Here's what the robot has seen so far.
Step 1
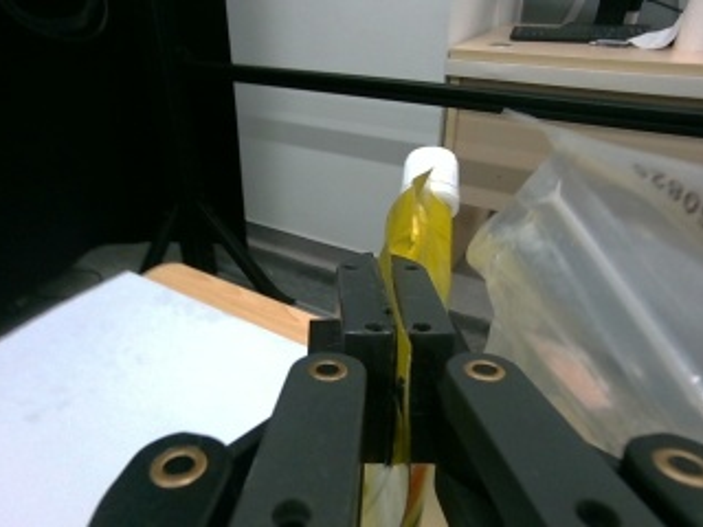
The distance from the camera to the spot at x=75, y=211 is 4.5ft.
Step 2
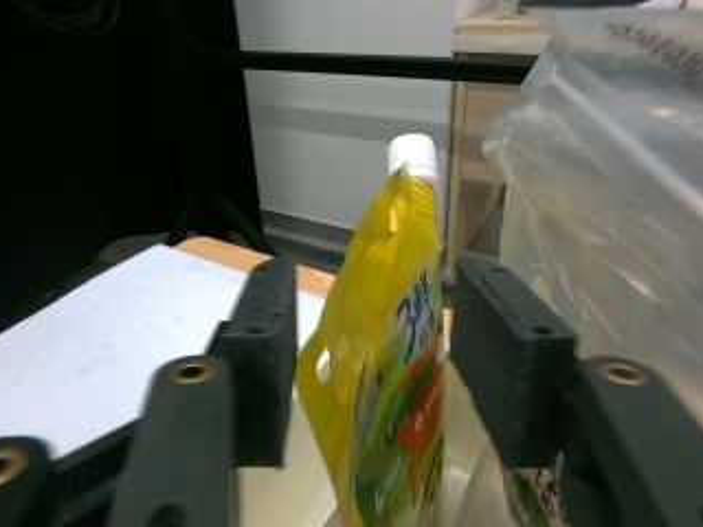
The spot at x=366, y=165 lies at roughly 5.0ft from the camera.
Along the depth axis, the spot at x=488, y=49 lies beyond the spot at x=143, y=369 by 2.6ft.
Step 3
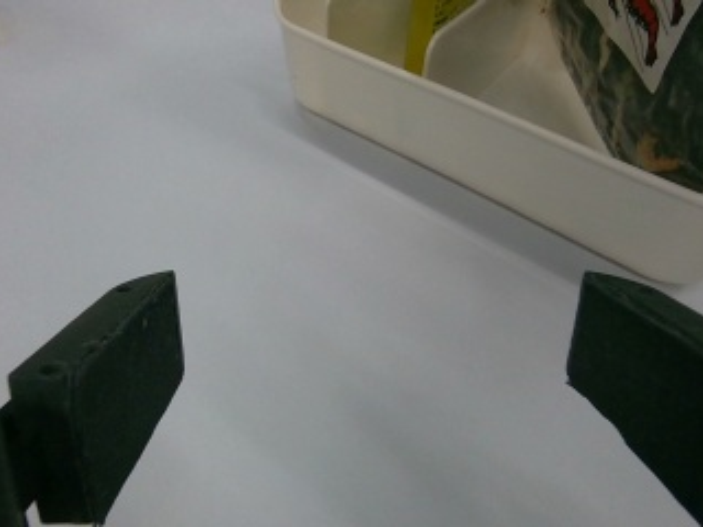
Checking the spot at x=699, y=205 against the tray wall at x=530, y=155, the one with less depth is the spot at x=699, y=205.
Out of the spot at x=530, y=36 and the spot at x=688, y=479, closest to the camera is the spot at x=688, y=479.
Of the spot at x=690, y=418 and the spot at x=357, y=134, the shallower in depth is the spot at x=690, y=418.
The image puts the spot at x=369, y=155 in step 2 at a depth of 4.9ft.
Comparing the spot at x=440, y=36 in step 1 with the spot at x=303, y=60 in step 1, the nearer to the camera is the spot at x=440, y=36 in step 1.
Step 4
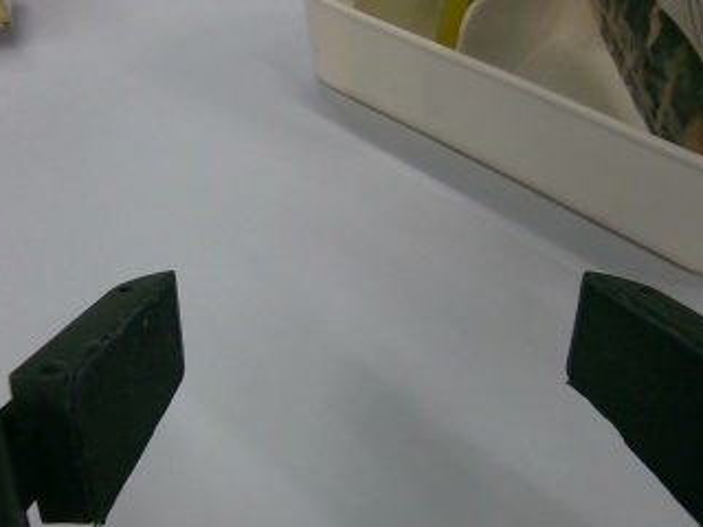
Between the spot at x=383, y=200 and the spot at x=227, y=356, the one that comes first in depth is the spot at x=227, y=356.
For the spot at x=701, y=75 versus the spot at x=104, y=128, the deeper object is the spot at x=104, y=128.
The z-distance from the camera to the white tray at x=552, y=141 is 0.6ft.
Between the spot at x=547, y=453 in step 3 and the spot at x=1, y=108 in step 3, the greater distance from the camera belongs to the spot at x=1, y=108 in step 3.
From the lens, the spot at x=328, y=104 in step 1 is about 4.6ft away.
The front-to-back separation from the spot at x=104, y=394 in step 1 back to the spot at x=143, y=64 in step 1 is 2.9ft.
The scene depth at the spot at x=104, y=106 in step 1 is 4.2ft.
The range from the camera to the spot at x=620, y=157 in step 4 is 0.5ft.
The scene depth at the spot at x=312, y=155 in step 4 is 0.7ft.
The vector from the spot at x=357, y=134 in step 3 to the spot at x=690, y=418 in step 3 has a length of 0.7ft.
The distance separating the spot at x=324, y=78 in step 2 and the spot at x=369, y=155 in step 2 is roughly 0.9ft.
